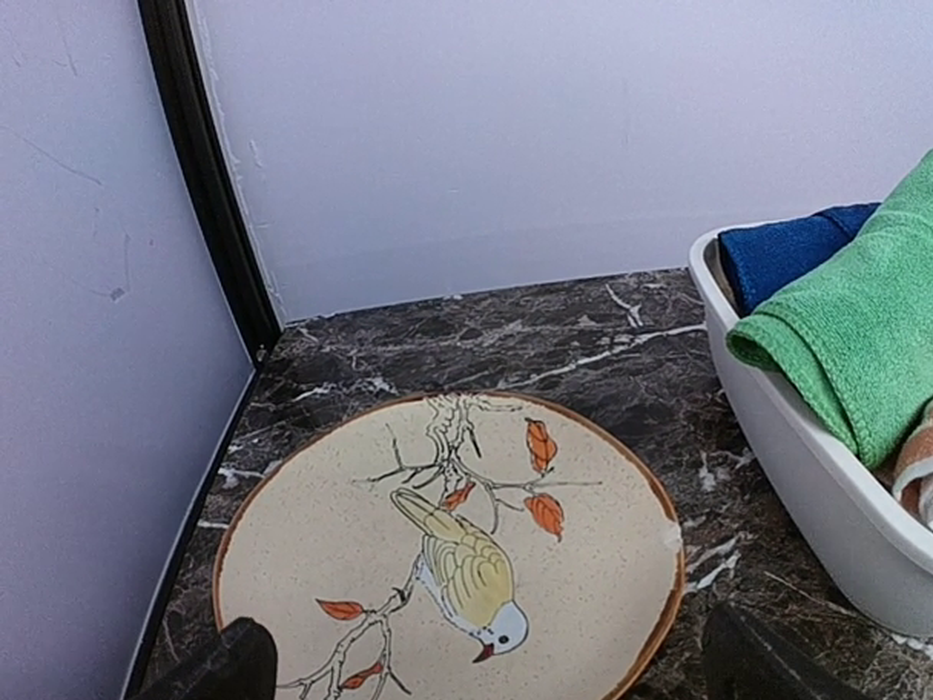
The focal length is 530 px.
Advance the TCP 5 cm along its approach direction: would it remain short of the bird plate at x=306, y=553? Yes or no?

Yes.

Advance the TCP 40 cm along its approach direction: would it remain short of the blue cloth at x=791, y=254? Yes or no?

No.

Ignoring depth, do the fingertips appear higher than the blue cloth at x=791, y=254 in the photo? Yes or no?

No.

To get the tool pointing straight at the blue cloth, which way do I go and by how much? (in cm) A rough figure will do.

Right: 16 cm, up: 5 cm.

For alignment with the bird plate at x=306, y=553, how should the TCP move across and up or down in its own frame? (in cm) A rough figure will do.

Left: 8 cm, down: 8 cm.

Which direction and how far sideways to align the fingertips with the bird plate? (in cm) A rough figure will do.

Left: 8 cm.

